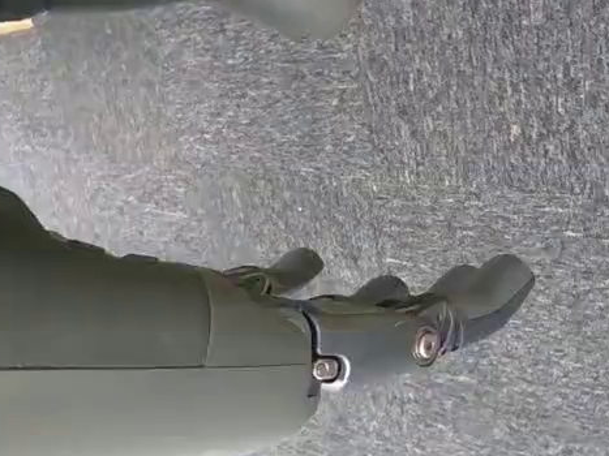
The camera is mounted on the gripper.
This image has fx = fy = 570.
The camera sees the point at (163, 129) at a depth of 114.5 cm.
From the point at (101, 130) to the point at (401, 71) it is 85.6 cm.
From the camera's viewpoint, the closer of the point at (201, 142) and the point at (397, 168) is the point at (397, 168).
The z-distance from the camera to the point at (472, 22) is 61.6 cm.
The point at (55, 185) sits 163.3 cm from the camera.
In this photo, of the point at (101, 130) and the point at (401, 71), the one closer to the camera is the point at (401, 71).
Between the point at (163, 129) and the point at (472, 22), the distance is 70.5 cm.
